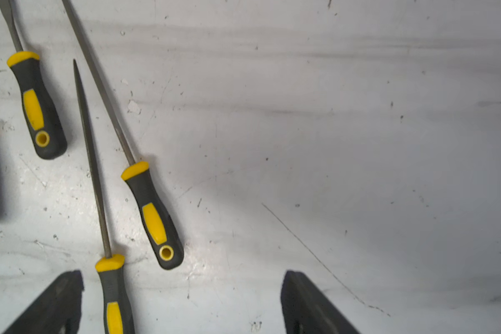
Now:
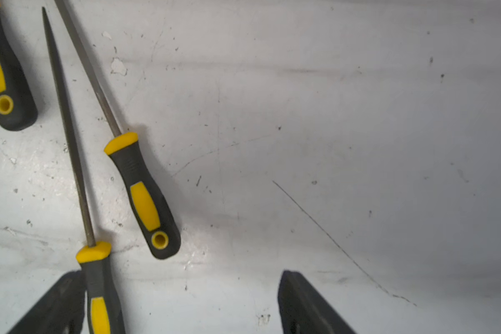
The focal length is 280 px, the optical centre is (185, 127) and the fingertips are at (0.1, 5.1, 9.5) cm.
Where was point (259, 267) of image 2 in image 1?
[251, 278]
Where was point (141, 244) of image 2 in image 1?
[150, 256]
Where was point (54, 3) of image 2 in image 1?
[83, 56]
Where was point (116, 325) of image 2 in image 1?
[128, 327]
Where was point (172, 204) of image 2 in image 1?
[177, 223]
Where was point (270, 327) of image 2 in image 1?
[263, 332]
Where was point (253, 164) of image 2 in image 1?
[245, 189]
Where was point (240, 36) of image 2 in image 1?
[233, 83]
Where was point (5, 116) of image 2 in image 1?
[43, 148]
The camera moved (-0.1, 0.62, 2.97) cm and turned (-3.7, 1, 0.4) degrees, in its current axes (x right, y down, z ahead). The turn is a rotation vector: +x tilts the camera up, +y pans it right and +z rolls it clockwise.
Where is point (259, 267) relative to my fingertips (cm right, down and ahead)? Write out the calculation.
In image 1: (251, 278)
Lens distortion: small
Without the rotation = (251, 278) rotated by (3.7, -1, -0.4) degrees = (245, 254)
Shift in x = 245 - 259 = -14 px
Pixels from centre = 245 - 185 = 60 px
Depth = (focal length · move right - pixels from centre · move ahead) / shift = (280 · (-0.1) - 60 · 2.97) / (-14) = (-28 - 178.2) / (-14) = -206.2 / (-14) = 14.7 cm
Right of the camera ≈ 3.9 cm
Down from the camera ≈ 6.8 cm
From the fingertips = (right, down, depth) - fingertips = (3.9, 6.8, 14.7) - (0.1, 5.1, 9.5) = (3.8, 1.7, 5.2) cm
Between the fingers? no
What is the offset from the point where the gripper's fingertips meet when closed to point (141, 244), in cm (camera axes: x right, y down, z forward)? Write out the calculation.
In image 1: (150, 256)
Lens distortion: small
Without the rotation = (150, 256) rotated by (3.7, -1, -0.4) degrees = (147, 235)
Shift in y = 235 - 244 = -9 px, too small to triangulate
Estimated depth ≈ 15.0 cm
Right of the camera ≈ -2.3 cm
Down from the camera ≈ 5.8 cm
From the fingertips = (right, down, depth) - fingertips = (-2.3, 5.8, 15.0) - (0.1, 5.1, 9.5) = (-2.4, 0.7, 5.5) cm
Between the fingers? no
